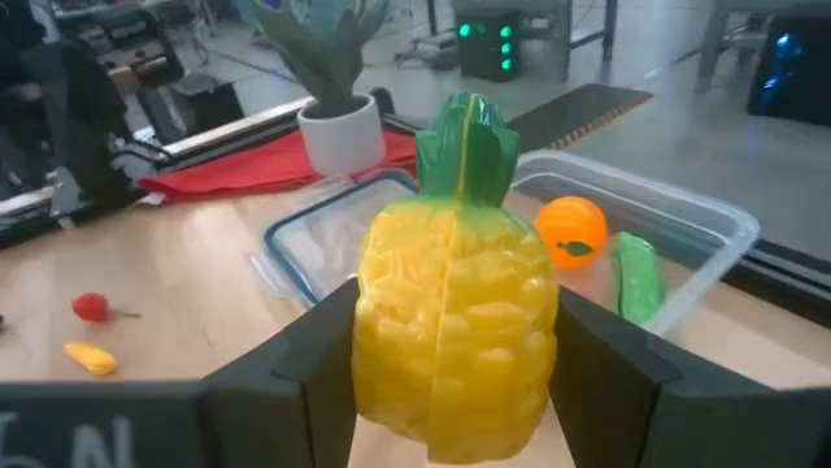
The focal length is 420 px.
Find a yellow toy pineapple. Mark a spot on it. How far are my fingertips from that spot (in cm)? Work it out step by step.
Where the fingertips would meet: at (454, 304), depth ≈ 10.9 cm
Yellow toy pineapple: at (453, 324), depth ≈ 7.8 cm
Ahead = object depth - fingertip depth = 7.8 - 10.9 = -3.1 cm
Right of the fingertips ≈ -0.3 cm
Down from the fingertips ≈ -0.2 cm
Straight-line distance = sqrt(ahead^2 + right^2 + down^2) = sqrt((-3.1)^2 + (-0.3)^2 + (-0.2)^2) = 3.1 cm
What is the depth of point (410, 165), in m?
0.493
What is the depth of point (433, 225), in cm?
8.7
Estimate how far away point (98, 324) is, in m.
0.370
